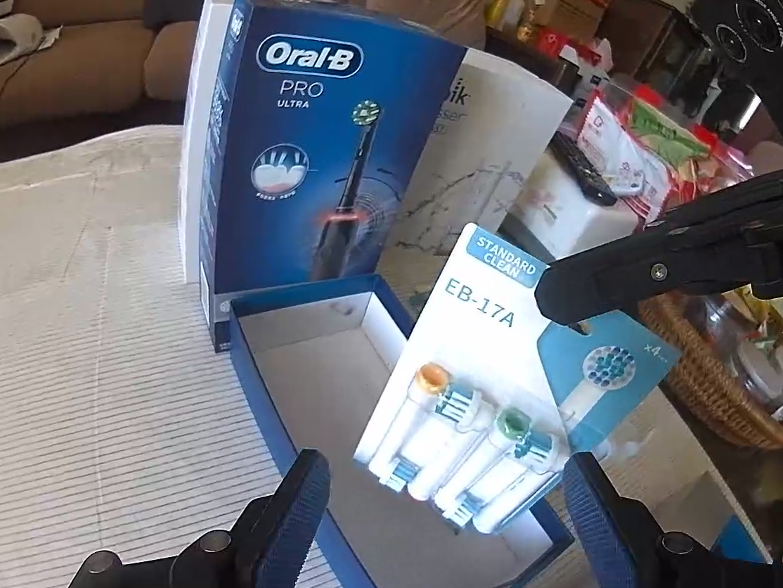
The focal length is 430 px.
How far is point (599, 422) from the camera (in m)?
0.16
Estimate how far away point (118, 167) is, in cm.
33.3
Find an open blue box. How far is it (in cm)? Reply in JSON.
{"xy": [316, 379], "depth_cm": 27.5}
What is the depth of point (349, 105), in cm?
18.0
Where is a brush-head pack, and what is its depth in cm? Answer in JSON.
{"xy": [493, 385], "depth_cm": 16.6}
